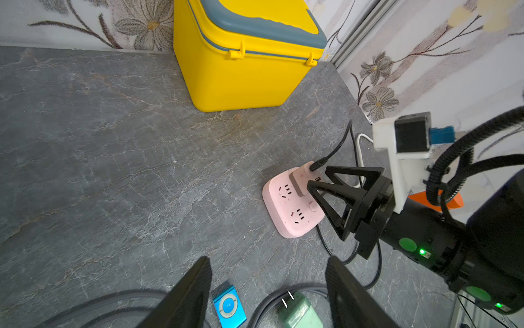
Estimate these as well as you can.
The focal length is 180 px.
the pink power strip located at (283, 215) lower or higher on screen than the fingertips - Higher
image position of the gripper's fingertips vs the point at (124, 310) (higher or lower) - Higher
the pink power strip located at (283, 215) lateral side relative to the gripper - Right
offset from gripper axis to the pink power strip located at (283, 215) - Right 1 inch, down 4 inches
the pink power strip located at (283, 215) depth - 11 inches
